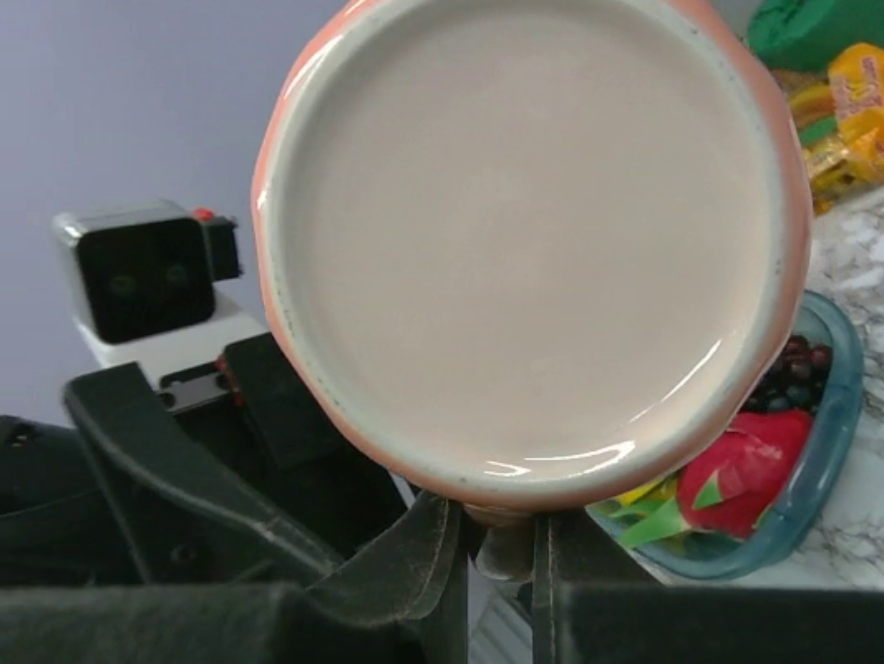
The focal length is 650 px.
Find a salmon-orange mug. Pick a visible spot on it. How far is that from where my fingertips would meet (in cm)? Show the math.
Where the fingertips would meet: pixel (508, 475), depth ~ 14.9 cm
Salmon-orange mug: pixel (533, 206), depth ~ 8.1 cm
Forward = object depth - fingertip depth = 8.1 - 14.9 = -6.8 cm
Right of the fingertips ~ 0.6 cm
Down from the fingertips ~ -4.2 cm
Distance = sqrt(forward**2 + right**2 + down**2) = sqrt((-6.8)**2 + 0.6**2 + (-4.2)**2) = 8.0 cm
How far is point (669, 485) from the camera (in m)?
0.566
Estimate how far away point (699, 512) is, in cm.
51.3
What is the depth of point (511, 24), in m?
0.077
